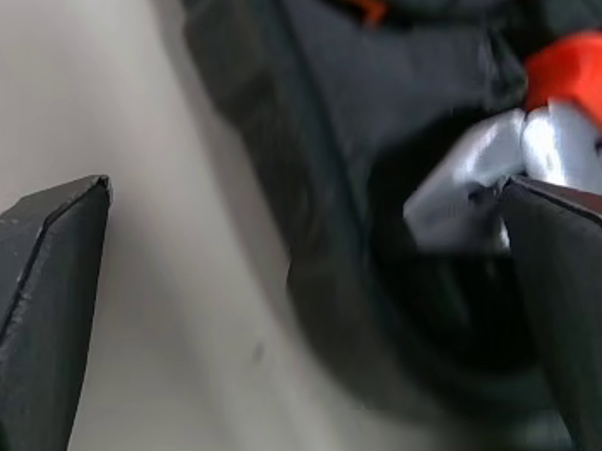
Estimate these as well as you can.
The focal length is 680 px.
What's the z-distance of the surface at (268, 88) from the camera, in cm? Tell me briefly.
Seen from the camera, the surface at (268, 88) lies at a depth of 9.6cm.
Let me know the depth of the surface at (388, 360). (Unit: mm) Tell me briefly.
The depth of the surface at (388, 360) is 96mm.
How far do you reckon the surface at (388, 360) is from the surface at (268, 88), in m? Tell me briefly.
The surface at (388, 360) and the surface at (268, 88) are 0.042m apart.
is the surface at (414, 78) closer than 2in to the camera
no
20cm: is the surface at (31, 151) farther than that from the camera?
no
